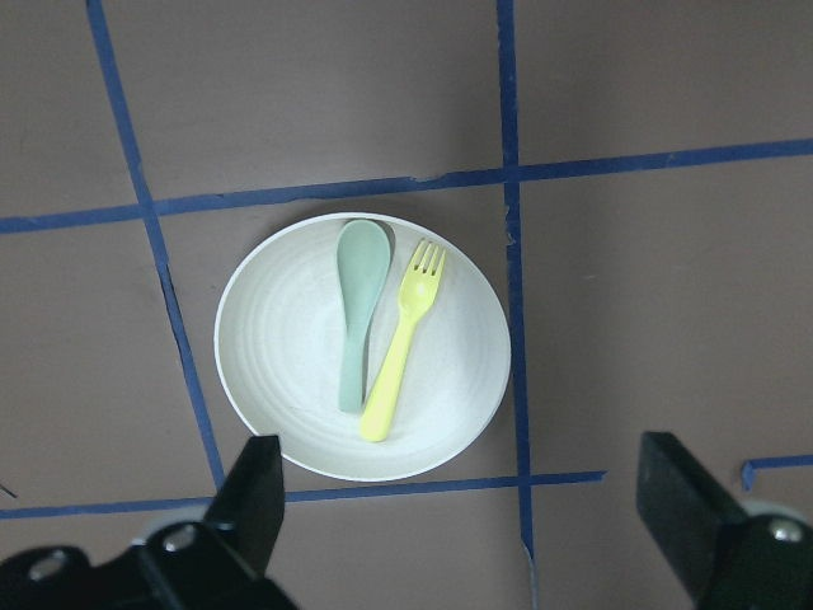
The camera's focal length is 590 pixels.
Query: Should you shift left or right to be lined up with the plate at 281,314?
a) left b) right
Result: a
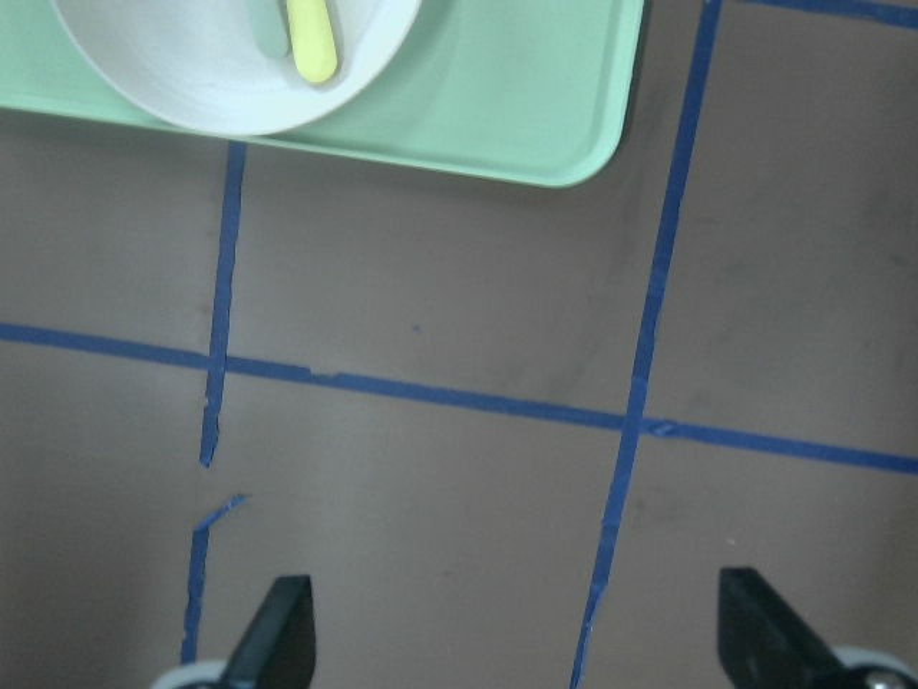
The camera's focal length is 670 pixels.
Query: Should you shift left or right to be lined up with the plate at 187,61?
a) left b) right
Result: a
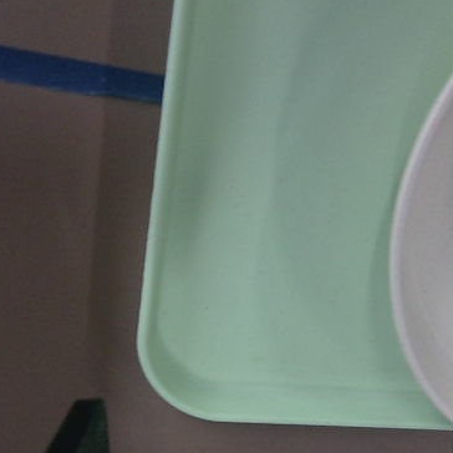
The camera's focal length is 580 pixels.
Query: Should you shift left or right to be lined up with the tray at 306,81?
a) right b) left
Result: a
